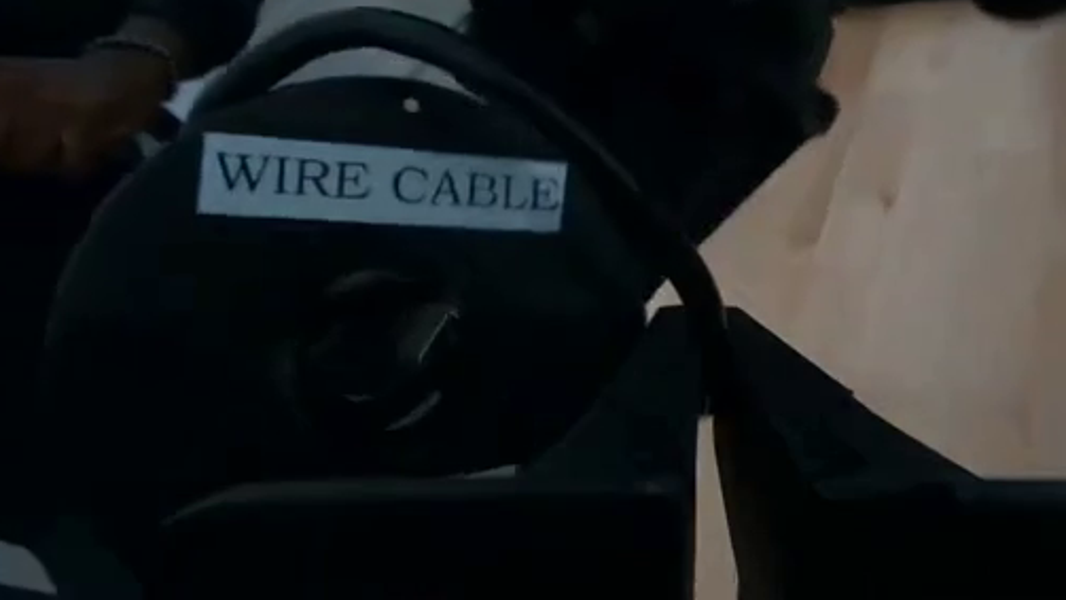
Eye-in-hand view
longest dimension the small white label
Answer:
Approx. 5.3 cm.
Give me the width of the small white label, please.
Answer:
Approx. 1.1 cm.
